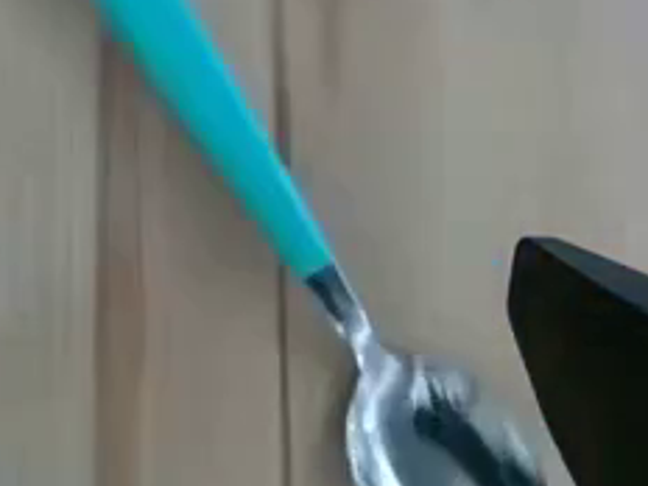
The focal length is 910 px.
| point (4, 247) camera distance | 0.204 m |
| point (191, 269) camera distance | 0.215 m |
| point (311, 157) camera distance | 0.224 m |
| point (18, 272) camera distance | 0.204 m |
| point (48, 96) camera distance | 0.208 m |
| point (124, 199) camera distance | 0.212 m |
